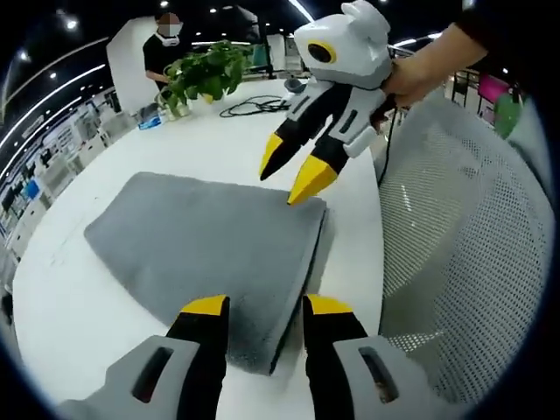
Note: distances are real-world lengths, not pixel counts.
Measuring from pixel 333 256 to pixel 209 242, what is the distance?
0.129 metres

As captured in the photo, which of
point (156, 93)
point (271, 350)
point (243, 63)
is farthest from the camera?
point (156, 93)

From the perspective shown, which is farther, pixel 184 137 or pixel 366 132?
pixel 184 137

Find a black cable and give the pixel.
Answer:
[254,107]

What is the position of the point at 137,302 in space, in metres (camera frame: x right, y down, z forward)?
(-0.149, 0.097, 0.144)

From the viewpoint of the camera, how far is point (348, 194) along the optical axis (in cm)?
23.7

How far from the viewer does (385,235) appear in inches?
7.52

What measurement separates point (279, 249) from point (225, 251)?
54 mm

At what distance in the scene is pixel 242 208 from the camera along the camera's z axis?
0.713 feet

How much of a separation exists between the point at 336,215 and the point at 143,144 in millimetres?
661

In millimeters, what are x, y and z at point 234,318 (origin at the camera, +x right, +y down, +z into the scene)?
(-33, 87, 133)

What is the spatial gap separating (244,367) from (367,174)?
11.68 inches

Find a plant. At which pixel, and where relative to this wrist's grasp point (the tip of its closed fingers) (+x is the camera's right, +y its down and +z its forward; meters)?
(206,75), offset (-0.236, -0.530, 0.358)

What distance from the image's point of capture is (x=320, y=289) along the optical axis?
0.153 metres

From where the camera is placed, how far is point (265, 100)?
0.675m

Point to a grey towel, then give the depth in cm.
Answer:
[210,245], 18.5 cm

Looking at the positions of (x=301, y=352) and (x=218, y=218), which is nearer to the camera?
(x=301, y=352)

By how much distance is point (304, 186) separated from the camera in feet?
0.515

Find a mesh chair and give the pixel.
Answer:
[464, 245]

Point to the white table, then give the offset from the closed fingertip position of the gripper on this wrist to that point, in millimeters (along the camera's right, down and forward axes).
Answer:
(219,140), offset (-127, -221, 274)

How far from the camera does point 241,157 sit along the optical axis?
328mm

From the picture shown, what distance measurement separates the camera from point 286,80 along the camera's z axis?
672 mm
